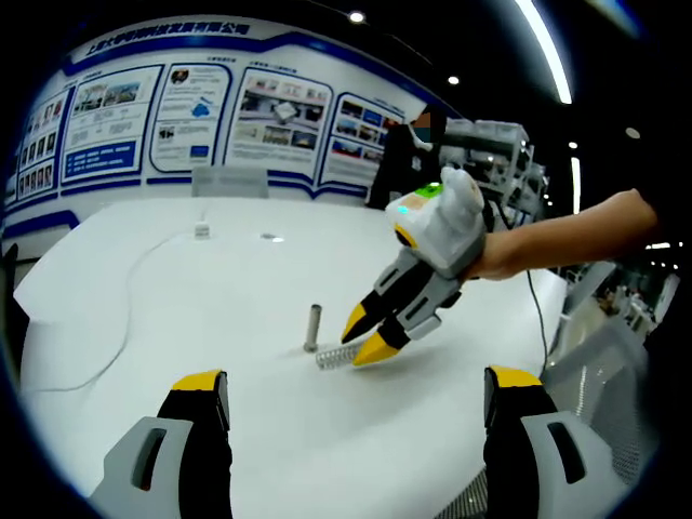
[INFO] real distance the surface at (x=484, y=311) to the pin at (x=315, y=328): 37.0 cm
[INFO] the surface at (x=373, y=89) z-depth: 205.4 cm
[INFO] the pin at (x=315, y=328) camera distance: 23.0 cm
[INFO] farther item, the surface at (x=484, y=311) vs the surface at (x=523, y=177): The surface at (x=523, y=177)
